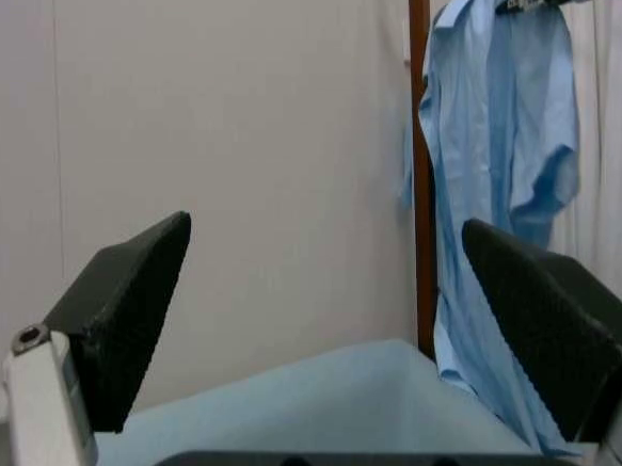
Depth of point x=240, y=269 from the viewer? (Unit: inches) about 25.3 inches
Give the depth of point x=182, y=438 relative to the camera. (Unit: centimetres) about 51.8 centimetres
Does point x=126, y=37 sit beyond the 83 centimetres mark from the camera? nope
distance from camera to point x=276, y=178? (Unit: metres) about 0.693 metres
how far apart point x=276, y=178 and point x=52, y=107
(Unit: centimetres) about 37.4 centimetres
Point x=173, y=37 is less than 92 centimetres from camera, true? yep
